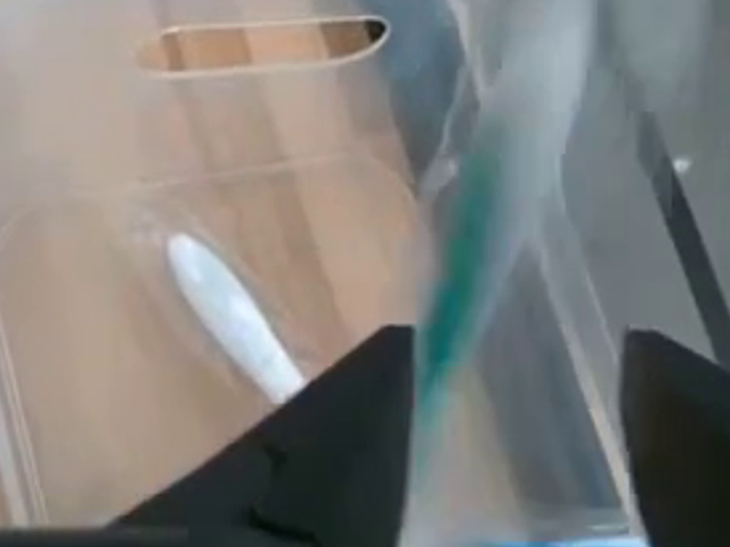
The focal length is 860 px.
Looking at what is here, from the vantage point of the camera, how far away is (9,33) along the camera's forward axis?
0.499 ft

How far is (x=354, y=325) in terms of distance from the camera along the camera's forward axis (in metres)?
0.237

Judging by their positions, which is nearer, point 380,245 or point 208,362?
point 208,362

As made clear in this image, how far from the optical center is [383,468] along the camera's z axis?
0.084 m

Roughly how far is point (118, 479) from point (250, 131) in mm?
89

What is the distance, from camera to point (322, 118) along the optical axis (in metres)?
0.229

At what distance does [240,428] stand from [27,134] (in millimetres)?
85

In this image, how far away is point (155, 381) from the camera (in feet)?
0.702

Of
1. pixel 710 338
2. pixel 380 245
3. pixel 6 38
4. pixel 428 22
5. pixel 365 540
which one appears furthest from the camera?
pixel 710 338

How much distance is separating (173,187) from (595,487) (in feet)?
0.422

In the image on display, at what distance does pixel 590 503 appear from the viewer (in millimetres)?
199

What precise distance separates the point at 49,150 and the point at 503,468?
133 millimetres

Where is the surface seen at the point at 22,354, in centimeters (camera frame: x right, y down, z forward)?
(-7.7, 1.8, 20.6)

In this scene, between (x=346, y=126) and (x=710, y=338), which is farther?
(x=710, y=338)

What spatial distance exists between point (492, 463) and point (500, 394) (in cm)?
1.7

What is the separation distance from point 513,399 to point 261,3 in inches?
4.50

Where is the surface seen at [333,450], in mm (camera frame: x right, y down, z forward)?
(-2, 14, 73)

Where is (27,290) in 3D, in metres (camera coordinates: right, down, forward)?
(-0.078, 0.004, 0.209)

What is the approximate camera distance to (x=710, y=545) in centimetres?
7.8

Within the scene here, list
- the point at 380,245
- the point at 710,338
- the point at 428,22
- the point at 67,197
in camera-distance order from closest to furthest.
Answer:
the point at 428,22, the point at 67,197, the point at 380,245, the point at 710,338

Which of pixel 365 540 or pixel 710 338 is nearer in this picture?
pixel 365 540

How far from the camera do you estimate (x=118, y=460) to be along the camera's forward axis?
20.6 centimetres

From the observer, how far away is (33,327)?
0.682 ft
